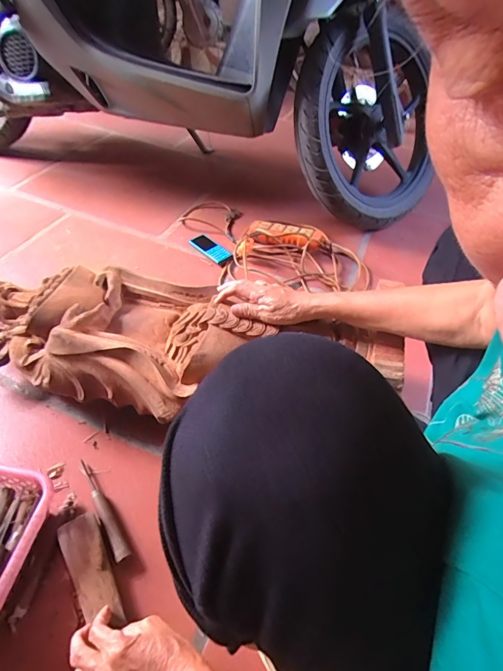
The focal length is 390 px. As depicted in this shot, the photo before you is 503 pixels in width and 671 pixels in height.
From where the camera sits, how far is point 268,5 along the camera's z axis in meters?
0.82

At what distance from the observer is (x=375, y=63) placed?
3.130ft

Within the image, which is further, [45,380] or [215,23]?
[215,23]

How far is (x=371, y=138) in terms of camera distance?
105.4 cm

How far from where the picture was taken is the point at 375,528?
0.469ft

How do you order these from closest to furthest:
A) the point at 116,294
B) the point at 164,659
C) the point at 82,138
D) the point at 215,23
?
the point at 164,659
the point at 116,294
the point at 82,138
the point at 215,23

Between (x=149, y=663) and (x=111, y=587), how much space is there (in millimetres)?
127

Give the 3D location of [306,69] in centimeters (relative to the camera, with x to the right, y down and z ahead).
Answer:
(12.9, -63.0, 91.4)

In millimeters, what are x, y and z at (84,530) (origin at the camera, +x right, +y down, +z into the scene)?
(-228, 266, 526)

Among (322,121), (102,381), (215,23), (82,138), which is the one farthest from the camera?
(215,23)

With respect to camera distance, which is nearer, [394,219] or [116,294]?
[116,294]

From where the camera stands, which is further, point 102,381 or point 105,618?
point 102,381

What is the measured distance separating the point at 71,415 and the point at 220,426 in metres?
0.62

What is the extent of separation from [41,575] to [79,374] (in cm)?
27.2

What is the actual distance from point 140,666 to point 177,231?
0.95 m

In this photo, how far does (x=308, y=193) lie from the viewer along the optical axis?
1.85 m

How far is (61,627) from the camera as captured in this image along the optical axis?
48.6cm

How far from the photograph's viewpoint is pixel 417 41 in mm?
951

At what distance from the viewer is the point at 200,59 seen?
2.14m

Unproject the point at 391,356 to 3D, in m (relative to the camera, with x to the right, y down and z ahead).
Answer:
(0.194, 0.029, 0.535)

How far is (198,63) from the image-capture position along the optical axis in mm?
2139

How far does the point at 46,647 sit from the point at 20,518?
0.507ft

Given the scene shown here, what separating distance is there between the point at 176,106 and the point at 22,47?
1.550 feet
